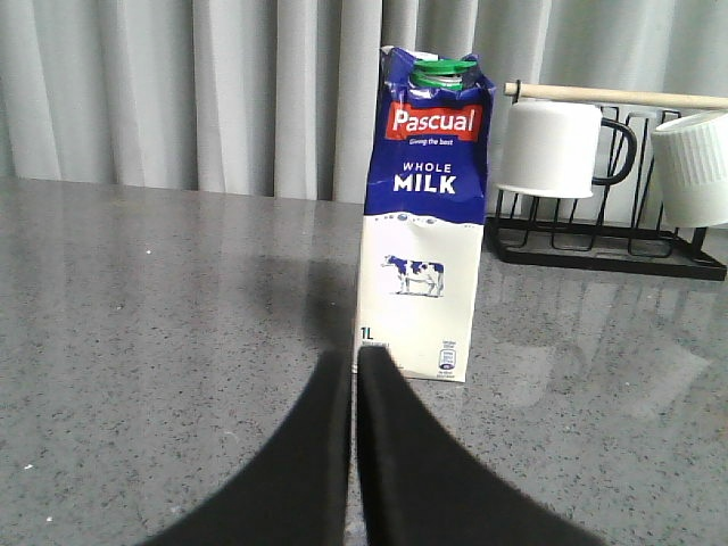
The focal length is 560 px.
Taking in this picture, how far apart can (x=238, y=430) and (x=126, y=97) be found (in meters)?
0.58

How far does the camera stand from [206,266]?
51.3 cm

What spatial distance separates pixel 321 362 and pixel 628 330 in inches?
15.95

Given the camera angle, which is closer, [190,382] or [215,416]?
[215,416]

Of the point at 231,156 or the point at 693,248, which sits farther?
the point at 231,156

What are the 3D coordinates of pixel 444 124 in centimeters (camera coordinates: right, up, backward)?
(4.5, 6.9, -31.5)

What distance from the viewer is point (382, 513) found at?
69 millimetres

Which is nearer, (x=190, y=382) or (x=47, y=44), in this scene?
(x=190, y=382)

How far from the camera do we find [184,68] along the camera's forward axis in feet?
2.46

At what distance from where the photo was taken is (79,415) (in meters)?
0.30

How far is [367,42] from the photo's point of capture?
27.73 inches

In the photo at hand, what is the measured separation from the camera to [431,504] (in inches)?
2.57

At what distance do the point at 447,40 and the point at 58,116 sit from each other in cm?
53.9

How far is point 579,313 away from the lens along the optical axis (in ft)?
1.55

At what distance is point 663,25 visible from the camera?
2.328ft

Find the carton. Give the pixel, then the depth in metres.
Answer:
(423, 215), 0.327 metres

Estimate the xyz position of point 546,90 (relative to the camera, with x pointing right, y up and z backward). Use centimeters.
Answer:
(18.8, 16.3, -58.1)

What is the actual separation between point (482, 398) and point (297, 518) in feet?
0.98
